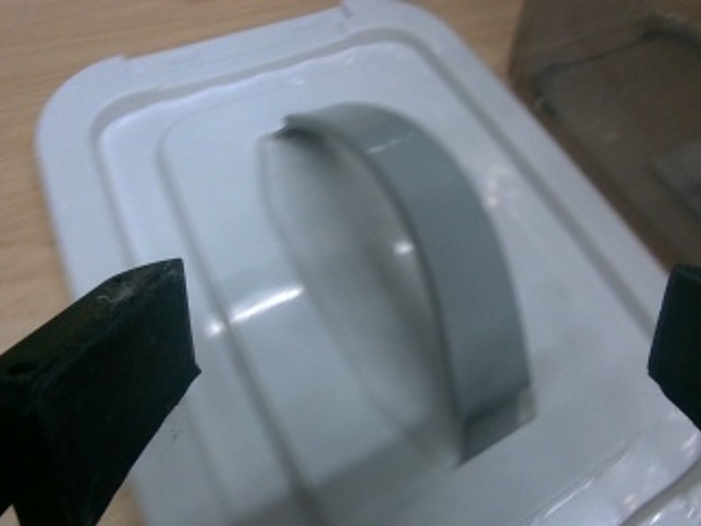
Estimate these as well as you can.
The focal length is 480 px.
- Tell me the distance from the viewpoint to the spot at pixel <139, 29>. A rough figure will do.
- 21 cm.
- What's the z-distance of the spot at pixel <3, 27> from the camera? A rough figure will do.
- 21 cm.
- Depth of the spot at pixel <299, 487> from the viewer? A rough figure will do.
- 13 cm.
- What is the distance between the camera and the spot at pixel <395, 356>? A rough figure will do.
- 15 cm.
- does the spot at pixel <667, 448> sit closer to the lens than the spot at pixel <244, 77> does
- Yes.
